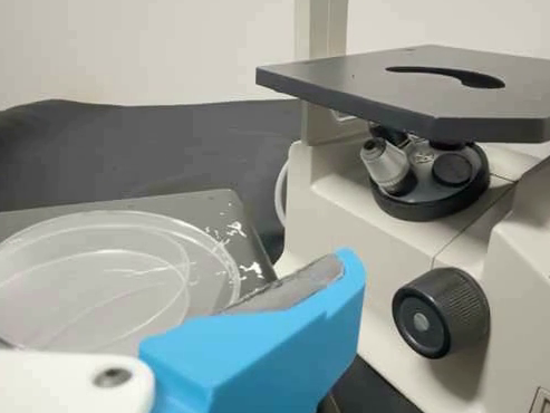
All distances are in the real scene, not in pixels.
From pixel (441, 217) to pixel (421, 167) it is 34 mm.
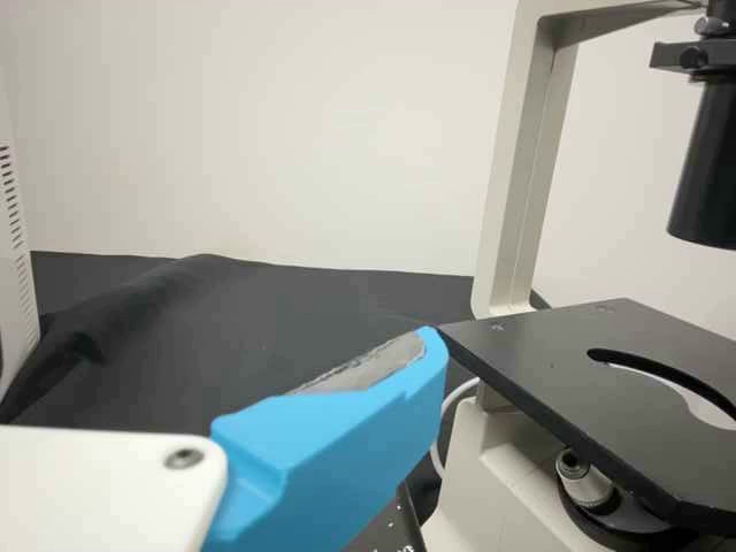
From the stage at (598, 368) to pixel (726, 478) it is 87 mm.
